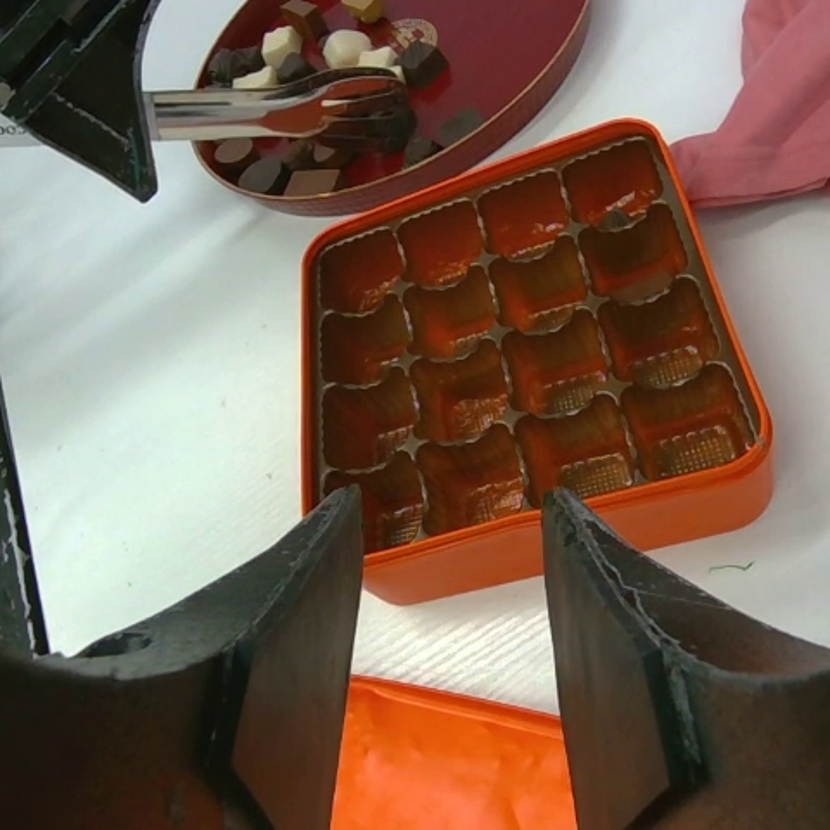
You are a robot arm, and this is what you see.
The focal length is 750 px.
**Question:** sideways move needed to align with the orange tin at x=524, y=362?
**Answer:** right 3.2 cm

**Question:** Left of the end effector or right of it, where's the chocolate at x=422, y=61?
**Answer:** left

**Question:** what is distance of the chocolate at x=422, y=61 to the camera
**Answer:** approx. 48.2 cm

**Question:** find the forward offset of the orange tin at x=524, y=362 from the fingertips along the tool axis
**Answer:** approx. 15.4 cm

